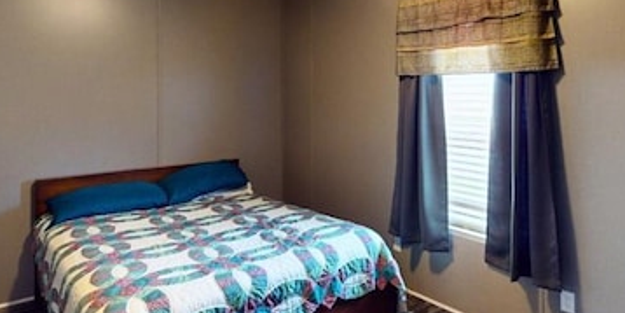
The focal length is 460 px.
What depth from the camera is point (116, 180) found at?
3891 millimetres

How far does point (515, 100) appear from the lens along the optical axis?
96.3 inches

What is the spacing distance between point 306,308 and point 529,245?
1270mm

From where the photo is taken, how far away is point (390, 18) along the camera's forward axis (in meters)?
3.41

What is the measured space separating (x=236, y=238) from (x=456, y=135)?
1565 millimetres

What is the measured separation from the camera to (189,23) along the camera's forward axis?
4159 mm

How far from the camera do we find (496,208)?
8.57 ft

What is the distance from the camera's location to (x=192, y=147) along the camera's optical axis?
4237 mm

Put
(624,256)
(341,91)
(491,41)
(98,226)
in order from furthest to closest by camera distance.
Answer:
(341,91)
(98,226)
(491,41)
(624,256)

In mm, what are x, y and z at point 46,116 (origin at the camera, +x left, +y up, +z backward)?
(1842, 275, -3631)

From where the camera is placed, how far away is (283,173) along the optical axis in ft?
15.6

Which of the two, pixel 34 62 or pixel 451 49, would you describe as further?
pixel 34 62

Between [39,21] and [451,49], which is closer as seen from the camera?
[451,49]

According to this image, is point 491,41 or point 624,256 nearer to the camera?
point 624,256

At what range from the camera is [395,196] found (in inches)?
131

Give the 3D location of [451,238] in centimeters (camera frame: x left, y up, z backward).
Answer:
(-97, -57, -305)

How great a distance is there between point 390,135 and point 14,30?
2.66 metres

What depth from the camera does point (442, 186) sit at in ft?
10.0

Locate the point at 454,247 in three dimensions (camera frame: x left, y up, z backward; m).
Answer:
(-0.99, -0.62, -3.03)

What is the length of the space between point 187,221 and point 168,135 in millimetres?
1084

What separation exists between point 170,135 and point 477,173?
8.41 ft

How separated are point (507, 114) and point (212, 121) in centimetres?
267

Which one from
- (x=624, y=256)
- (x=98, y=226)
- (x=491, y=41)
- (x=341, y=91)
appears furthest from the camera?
(x=341, y=91)
